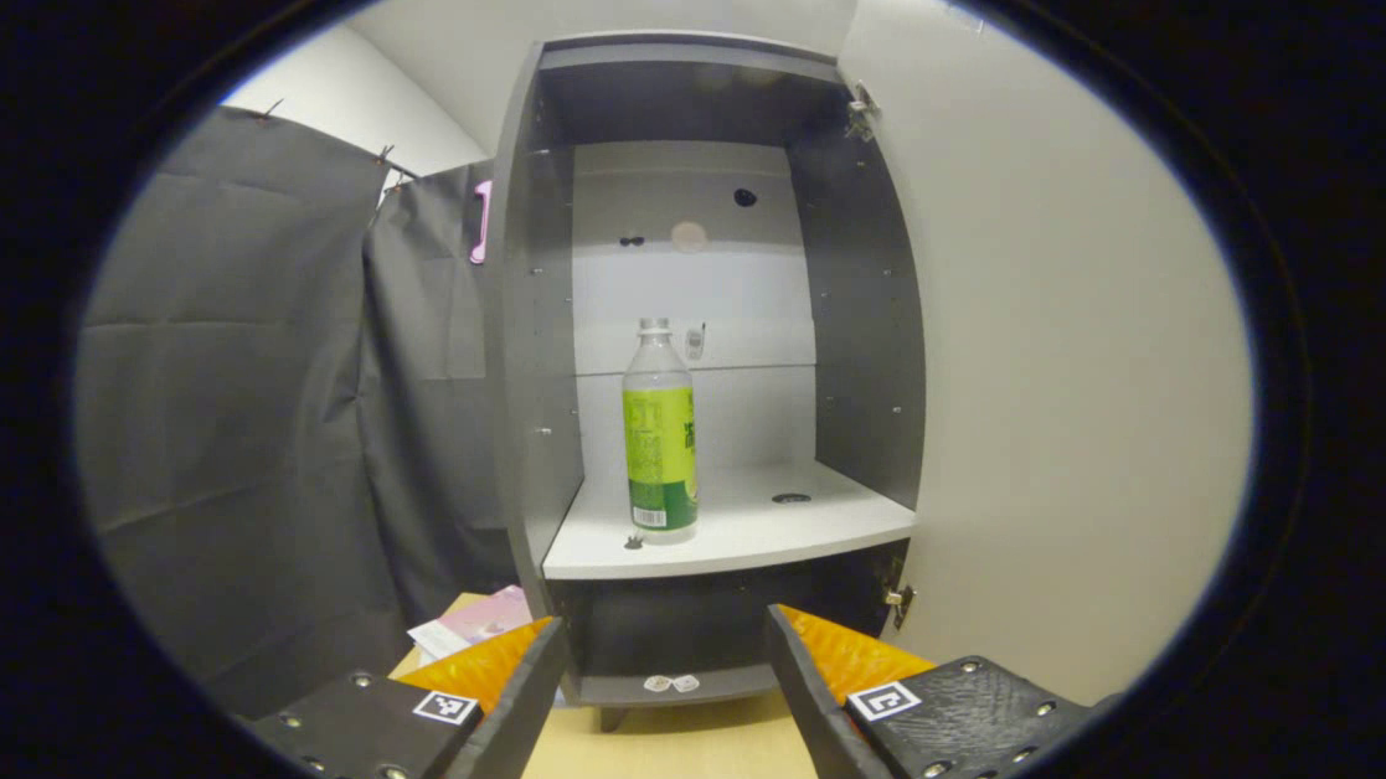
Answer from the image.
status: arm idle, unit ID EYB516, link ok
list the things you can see bottle, cabinet, open door, dark curtain, gripper jaws
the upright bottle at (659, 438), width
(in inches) ~2.4 inches
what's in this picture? A gripper's view of an open grey cabinet with a green-labelled plastic bottle on a white shelf, next to a dark curtain.
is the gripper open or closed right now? The gripper is open.
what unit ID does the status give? EYB516
